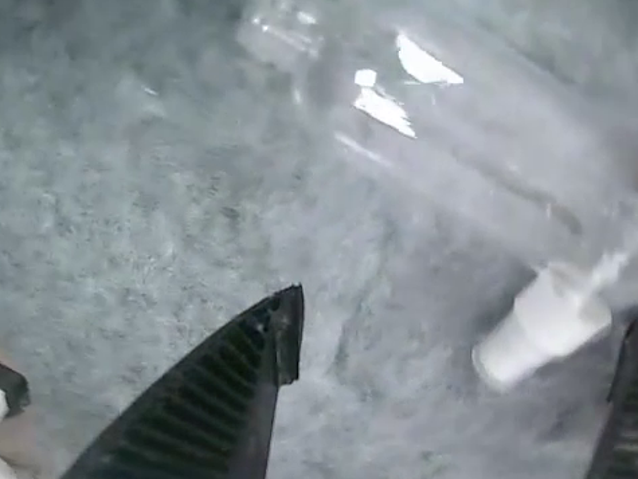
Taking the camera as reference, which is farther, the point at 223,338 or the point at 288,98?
the point at 288,98

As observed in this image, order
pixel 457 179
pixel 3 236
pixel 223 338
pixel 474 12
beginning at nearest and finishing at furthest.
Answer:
pixel 223 338
pixel 474 12
pixel 457 179
pixel 3 236

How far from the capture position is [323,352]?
0.202 metres

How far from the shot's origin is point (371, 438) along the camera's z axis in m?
0.217

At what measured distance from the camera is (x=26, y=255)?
0.198m

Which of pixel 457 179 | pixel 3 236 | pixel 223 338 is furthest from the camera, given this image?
pixel 3 236

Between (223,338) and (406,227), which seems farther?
(406,227)

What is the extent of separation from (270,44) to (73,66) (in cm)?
5.5

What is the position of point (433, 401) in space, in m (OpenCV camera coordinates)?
(0.039, 0.055, 0.207)

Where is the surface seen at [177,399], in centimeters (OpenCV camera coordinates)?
(-2.2, 2.5, 10.0)

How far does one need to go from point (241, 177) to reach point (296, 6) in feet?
0.167

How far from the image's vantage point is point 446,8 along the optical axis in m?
0.150

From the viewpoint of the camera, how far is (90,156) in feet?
0.592

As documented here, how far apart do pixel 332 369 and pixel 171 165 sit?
0.085 metres

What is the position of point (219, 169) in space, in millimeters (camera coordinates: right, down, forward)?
(-29, -20, 178)

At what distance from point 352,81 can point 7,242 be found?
0.119 m

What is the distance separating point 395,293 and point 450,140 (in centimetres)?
5.2

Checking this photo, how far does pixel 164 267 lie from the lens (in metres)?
0.195

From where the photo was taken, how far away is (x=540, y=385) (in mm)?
199

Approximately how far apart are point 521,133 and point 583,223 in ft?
0.111

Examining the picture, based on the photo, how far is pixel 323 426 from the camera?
0.711 feet

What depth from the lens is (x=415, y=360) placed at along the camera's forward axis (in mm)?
200

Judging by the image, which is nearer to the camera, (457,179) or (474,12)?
(474,12)
